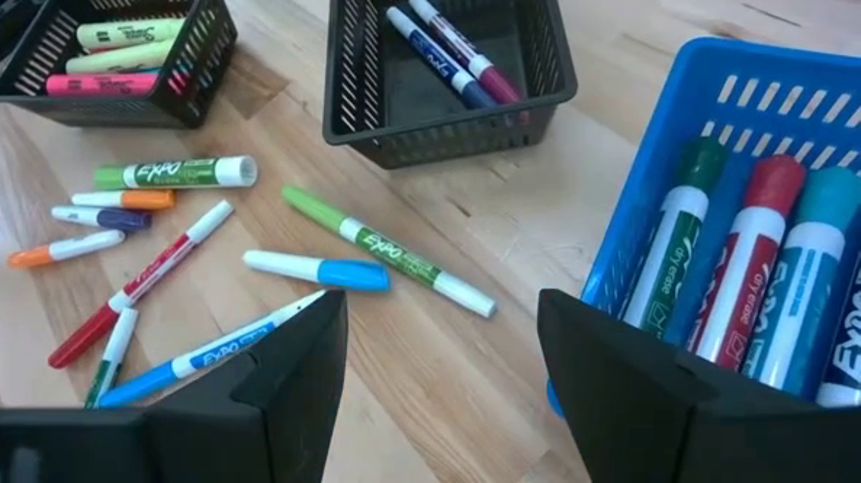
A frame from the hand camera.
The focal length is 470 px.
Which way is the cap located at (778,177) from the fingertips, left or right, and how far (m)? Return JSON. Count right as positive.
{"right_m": 0.142}
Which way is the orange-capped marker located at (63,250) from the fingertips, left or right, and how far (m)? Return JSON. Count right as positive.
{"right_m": -0.227}
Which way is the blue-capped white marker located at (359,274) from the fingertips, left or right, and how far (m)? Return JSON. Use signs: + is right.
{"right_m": -0.030}
